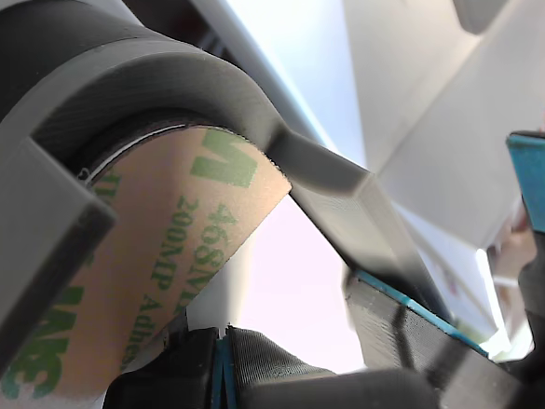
- closest between point <306, 292> and point <429, 197>: Point <306, 292>
- measured depth of point <352, 1>: 27.0 cm
- point <202, 139> z distance from camera: 10.3 cm
- more remote of point <285, 103> and point <392, 155>: Point <392, 155>
- real distance point <202, 139> to point <352, 1>: 19.1 cm
